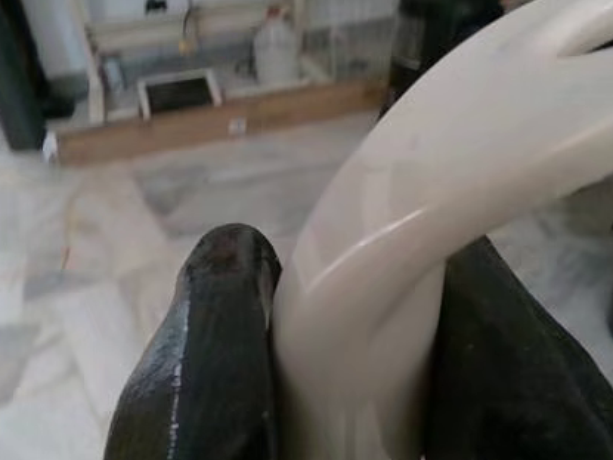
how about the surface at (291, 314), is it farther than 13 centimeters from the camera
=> no
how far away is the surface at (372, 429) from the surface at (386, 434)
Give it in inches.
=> Looks like 0.1 inches.
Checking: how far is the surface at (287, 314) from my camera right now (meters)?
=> Around 0.067 meters.
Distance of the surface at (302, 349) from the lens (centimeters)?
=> Estimated at 6.6 centimeters.
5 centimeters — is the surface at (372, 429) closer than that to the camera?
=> no
